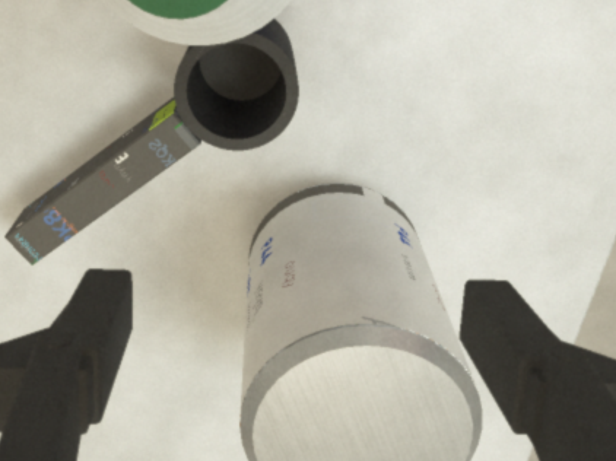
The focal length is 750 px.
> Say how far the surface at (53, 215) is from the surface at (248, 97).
Approximately 8.9 cm
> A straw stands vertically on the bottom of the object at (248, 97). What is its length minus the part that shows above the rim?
Approximately 4.3 cm
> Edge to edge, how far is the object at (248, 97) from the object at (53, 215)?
Approximately 0.6 cm
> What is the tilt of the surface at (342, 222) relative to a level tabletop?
Approximately 90°
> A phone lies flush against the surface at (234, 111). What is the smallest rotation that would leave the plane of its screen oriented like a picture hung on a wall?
Approximately 1°
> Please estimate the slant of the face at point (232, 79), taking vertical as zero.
Approximately 90°
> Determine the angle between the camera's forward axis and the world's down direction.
Approximately 28°
